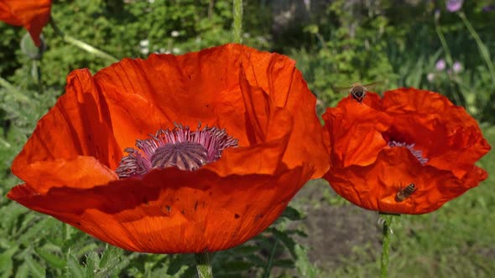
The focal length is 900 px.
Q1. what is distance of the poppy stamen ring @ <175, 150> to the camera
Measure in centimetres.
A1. 40.9 cm.

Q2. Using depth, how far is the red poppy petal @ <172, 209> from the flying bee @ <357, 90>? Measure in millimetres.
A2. 157 mm.

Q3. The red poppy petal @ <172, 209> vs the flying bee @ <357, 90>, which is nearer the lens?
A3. The red poppy petal.

